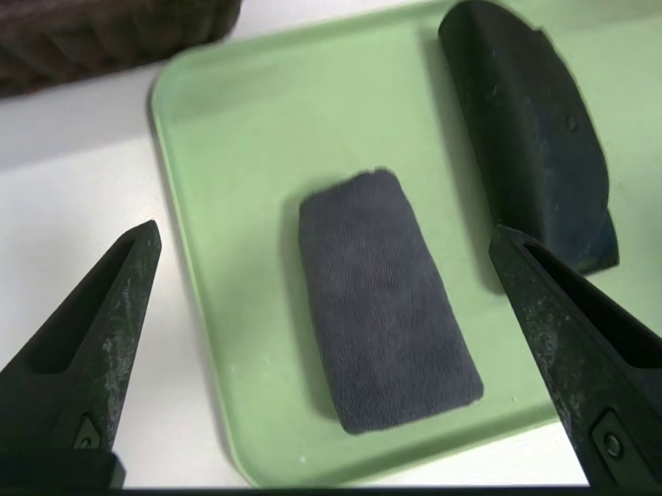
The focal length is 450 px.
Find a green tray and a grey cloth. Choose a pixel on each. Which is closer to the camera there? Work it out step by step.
Green tray: pixel (289, 109), depth: about 28.4 cm
Grey cloth: pixel (396, 359), depth: about 21.0 cm
Compare the depths: 21.0 < 28.4
Answer: grey cloth
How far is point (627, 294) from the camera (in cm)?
26.1
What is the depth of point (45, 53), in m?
0.237
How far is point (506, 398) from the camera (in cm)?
24.6
